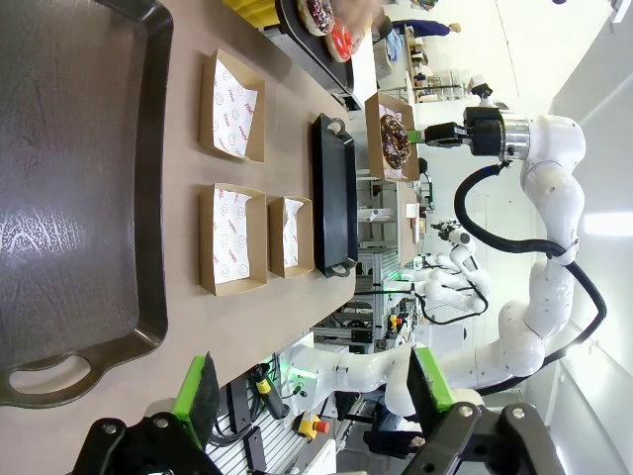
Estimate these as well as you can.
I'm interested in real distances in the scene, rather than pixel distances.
How much distance lies between the spot at (557, 148) and the spot at (72, 195), point to point?
27.8 inches
Tell me the distance between the camera and the spot at (71, 189).
10.6 inches
Is it the spot at (593, 92) or the spot at (521, 214) that's farther from the camera?
The spot at (521, 214)
Who's closer to the camera, the spot at (451, 52) or the spot at (229, 13)?
The spot at (229, 13)
Determine whether the spot at (557, 148) or the spot at (72, 195) is closer to the camera.
The spot at (72, 195)
